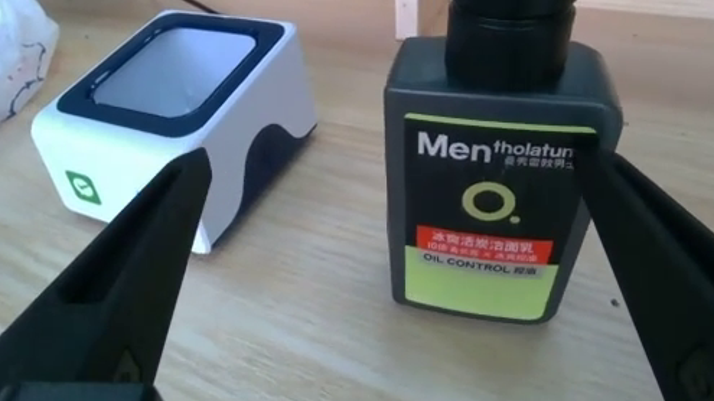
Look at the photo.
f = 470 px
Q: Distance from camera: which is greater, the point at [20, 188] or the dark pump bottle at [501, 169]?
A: It's the point at [20, 188].
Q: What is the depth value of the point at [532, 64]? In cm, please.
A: I'd say 11.7 cm.
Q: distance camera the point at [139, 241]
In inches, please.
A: Roughly 3.6 in.
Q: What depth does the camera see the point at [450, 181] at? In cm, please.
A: Somewhere near 13.9 cm.
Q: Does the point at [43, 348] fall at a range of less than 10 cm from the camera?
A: yes
